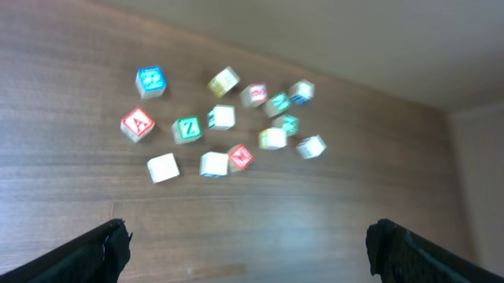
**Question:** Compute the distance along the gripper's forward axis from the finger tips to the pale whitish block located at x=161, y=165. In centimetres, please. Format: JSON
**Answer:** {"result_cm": 20.7}

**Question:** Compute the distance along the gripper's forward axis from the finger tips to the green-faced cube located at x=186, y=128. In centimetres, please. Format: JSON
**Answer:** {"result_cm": 25.1}

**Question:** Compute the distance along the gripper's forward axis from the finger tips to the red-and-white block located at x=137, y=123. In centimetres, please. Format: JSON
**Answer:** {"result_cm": 22.7}

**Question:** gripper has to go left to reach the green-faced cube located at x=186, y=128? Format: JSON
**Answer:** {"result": true}

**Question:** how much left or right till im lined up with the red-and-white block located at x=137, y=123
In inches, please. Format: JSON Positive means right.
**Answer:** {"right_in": -5.7}

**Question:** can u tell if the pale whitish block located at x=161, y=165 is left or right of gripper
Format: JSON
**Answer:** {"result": "left"}

